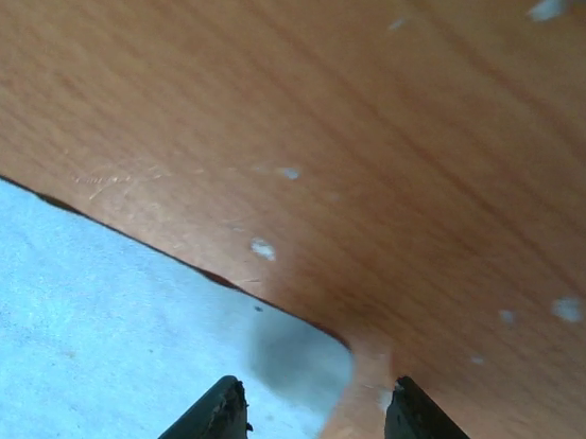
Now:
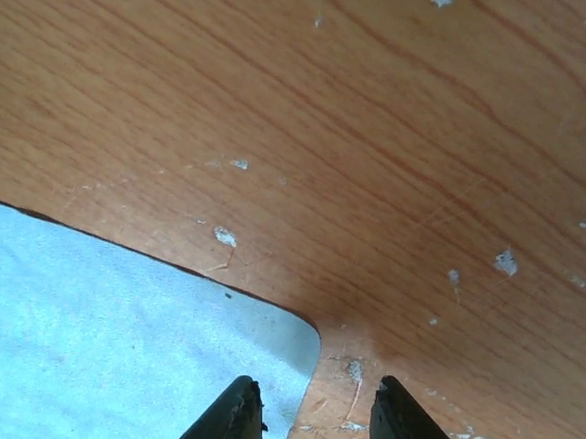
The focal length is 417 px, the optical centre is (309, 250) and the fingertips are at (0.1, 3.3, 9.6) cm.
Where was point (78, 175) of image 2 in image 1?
[106, 165]
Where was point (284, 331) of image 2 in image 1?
[314, 352]
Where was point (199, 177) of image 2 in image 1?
[241, 182]
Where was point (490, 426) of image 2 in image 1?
out of view
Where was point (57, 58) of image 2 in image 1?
[95, 34]
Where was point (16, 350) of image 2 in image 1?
[25, 340]
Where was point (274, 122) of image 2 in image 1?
[332, 131]
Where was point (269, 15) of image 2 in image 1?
[342, 10]
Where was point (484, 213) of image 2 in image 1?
[551, 255]
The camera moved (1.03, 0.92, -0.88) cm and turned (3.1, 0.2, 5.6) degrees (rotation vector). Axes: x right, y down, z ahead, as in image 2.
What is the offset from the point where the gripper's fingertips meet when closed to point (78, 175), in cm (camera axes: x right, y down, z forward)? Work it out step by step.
Match in image 1: (106, 165)
Lens distortion: small
Without the rotation = (106, 165) rotated by (-3.1, -0.2, -5.6) degrees = (100, 208)
Shift in y = 208 - 175 = 33 px
Pixels from centre = 208 - 250 = -42 px
Depth = (focal length × move down - pixels from centre × move ahead) / shift = (417 × 0.92 - (-42) × (-0.88)) / 33 = (383.64 - 36.96) / 33 = 346.68 / 33 = 10.5 cm
Right of the camera = (x - centre x) × depth / focal length = (78 - 309) × 10.5 / 417 = -5.8 cm
Down from the camera = (y - centre y) × depth / focal length = (175 - 250) × 10.5 / 417 = -1.9 cm
Offset = (right, down, depth) - fingertips = (-5.8, -1.9, 10.5) - (0.1, 3.3, 9.6) = (-5.9, -5.2, 0.9) cm
Between the fingers? no
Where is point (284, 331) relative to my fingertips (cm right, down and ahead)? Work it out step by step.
Match in image 1: (314, 352)
Lens distortion: small
Without the rotation = (314, 352) rotated by (-3.1, -0.2, -5.6) degrees = (324, 375)
Shift in y = 375 - 331 = 44 px
Pixels from centre = 375 - 250 = 125 px
Depth = (focal length × move down - pixels from centre × move ahead) / shift = (417 × 0.92 - 125 × (-0.88)) / 44 = (383.64 - (-110)) / 44 = 493.64 / 44 = 11.2 cm
Right of the camera = (x - centre x) × depth / focal length = (284 - 309) × 11.2 / 417 = -0.7 cm
Down from the camera = (y - centre y) × depth / focal length = (331 - 250) × 11.2 / 417 = 2.2 cm
Offset = (right, down, depth) - fingertips = (-0.7, 2.2, 11.2) - (0.1, 3.3, 9.6) = (-0.8, -1.1, 1.6) cm
Between the fingers? no
